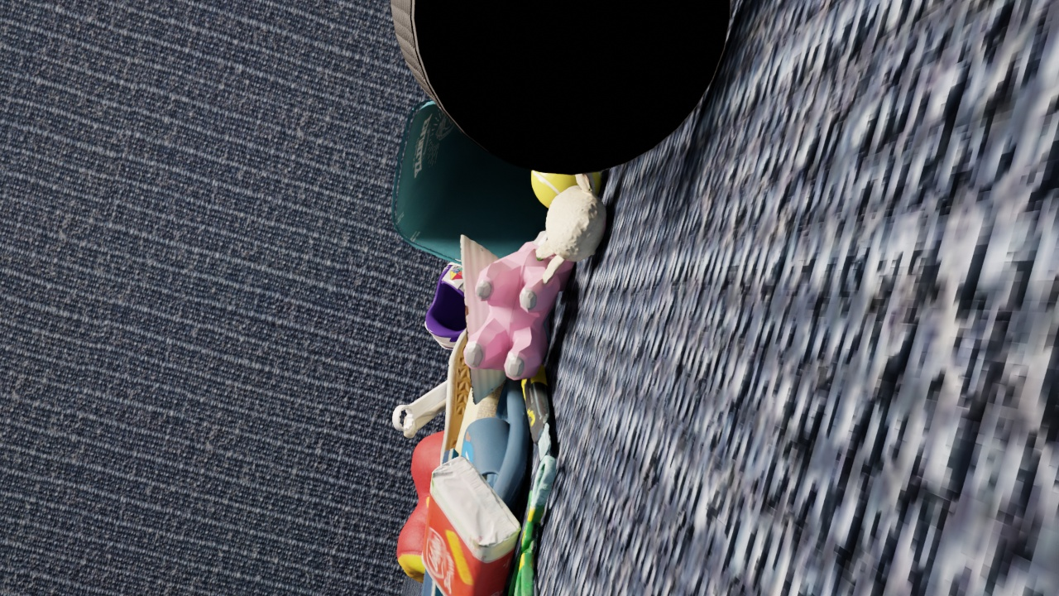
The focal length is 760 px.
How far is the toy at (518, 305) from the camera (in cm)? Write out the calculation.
Opposite edges: (544, 230), (499, 370)
True size ≈ 13.4 cm
Apparent size = √((544 - 499)² + (370 - 230)²) = 147 px
Depth = focal length × true size / apparent size = 760 × 13.4 / 147 = 69.3 cm
